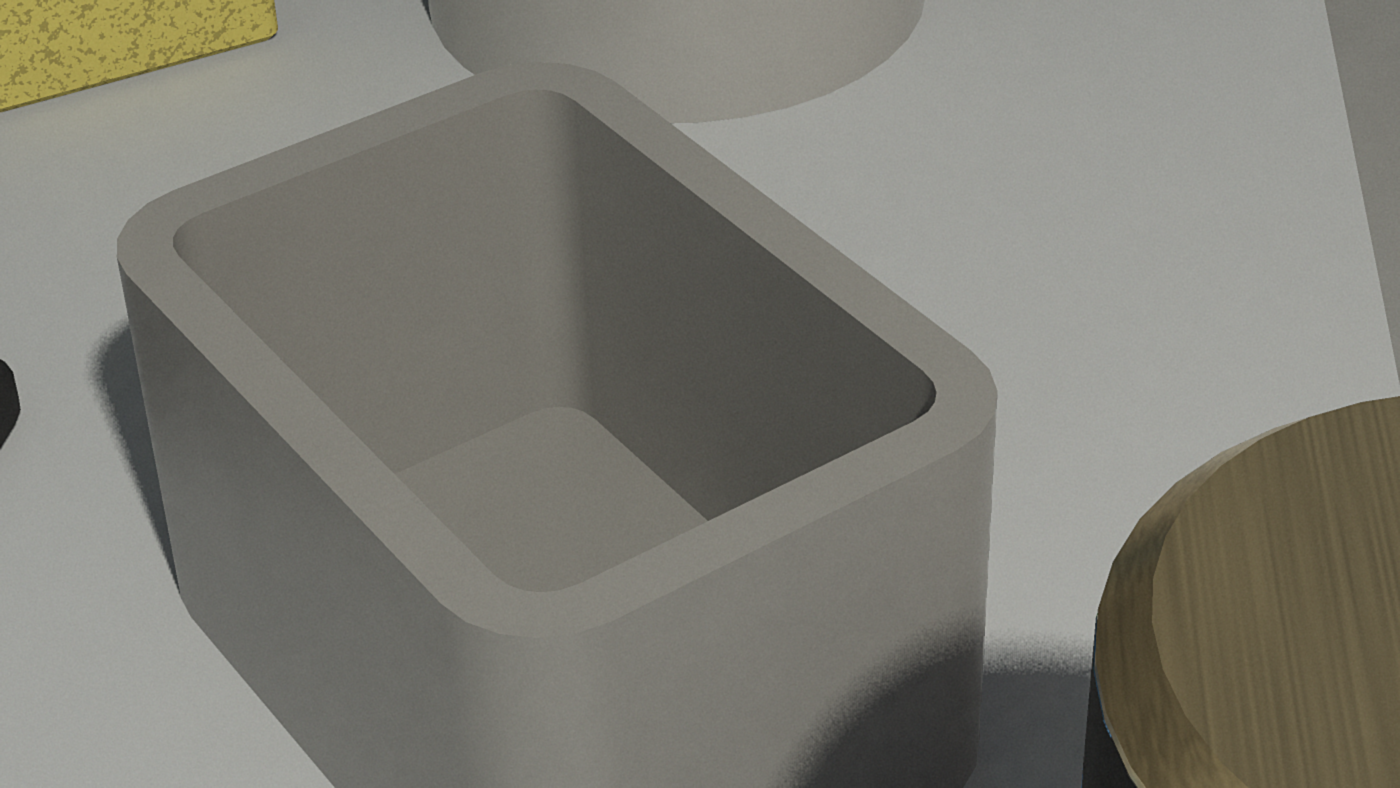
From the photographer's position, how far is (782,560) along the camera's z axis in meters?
0.317

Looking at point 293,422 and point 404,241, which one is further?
point 404,241

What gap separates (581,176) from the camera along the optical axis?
395 millimetres

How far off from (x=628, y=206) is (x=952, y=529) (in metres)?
0.078

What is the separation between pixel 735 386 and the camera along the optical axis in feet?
1.247

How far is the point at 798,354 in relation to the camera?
0.362m

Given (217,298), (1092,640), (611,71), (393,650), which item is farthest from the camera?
(611,71)

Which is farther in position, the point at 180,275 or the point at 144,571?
the point at 144,571

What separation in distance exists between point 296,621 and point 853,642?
0.072 meters

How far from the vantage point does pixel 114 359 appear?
17.40 inches

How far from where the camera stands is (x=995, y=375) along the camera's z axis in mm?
433

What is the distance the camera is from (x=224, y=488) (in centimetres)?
35.8

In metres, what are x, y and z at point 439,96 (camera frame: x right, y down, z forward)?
(-0.036, -0.041, 0.389)

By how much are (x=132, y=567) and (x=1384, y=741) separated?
0.789ft

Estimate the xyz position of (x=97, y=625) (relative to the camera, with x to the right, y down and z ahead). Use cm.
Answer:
(-8.5, 3.3, 39.4)

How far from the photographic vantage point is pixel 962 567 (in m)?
0.339
